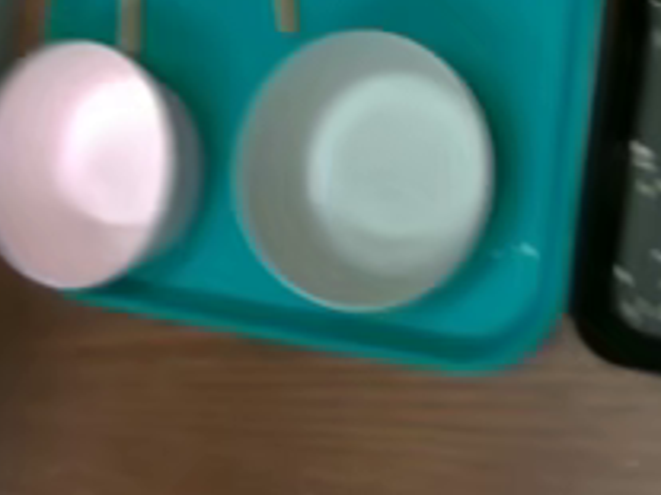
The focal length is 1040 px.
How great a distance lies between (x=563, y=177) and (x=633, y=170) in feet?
0.098

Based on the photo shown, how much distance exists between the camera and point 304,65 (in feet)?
1.495

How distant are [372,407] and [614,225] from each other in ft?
0.476

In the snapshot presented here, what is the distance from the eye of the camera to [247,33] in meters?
0.525

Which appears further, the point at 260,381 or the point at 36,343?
the point at 36,343

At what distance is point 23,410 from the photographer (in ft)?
1.964

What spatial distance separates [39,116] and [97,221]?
0.062 metres

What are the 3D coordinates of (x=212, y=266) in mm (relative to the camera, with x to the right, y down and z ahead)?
(-58, 8, 536)

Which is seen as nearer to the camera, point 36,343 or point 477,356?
point 477,356

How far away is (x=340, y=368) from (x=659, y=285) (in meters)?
0.159

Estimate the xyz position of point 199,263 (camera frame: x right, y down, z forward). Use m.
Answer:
(-0.065, 0.007, 0.539)

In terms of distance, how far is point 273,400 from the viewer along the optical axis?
1.721 ft

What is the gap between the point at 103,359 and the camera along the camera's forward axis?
0.573 m

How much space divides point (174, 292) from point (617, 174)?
0.236 m

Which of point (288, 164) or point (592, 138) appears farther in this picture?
point (288, 164)

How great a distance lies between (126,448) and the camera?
0.566 meters

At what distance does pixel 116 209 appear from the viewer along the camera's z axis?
55.2cm

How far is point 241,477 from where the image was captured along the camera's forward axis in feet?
1.748

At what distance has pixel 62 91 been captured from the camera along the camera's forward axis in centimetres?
53.9

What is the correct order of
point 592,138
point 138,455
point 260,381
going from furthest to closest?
point 138,455 > point 260,381 > point 592,138

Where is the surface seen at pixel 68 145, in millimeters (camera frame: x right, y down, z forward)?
(-136, -55, 556)

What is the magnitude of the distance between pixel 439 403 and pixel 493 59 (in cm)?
15.9

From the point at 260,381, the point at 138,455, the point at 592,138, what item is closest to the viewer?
the point at 592,138
